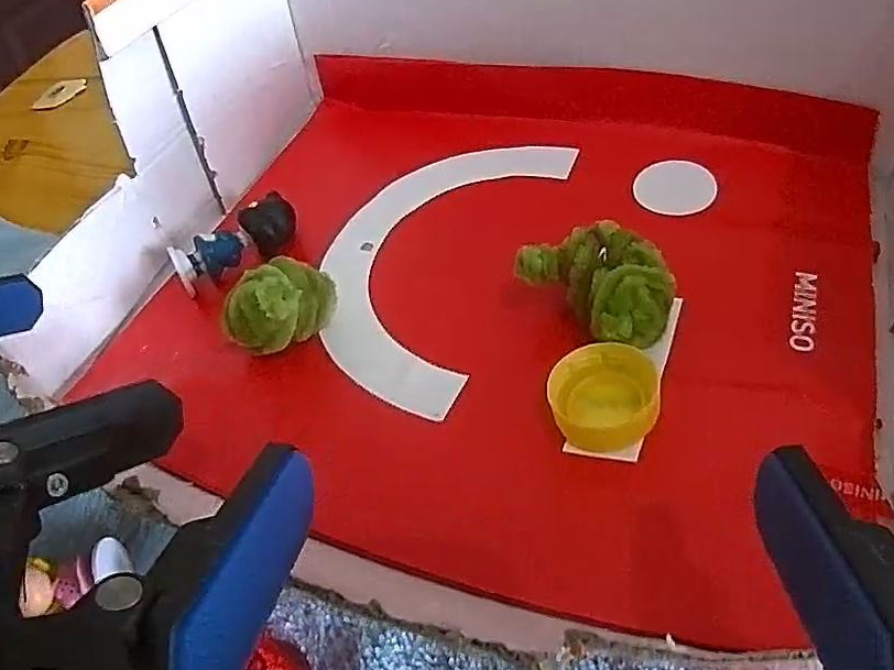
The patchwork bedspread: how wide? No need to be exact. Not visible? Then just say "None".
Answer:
None
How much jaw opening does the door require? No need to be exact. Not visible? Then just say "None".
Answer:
None
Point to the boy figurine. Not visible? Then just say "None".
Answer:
[239, 244]
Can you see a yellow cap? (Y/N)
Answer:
Y
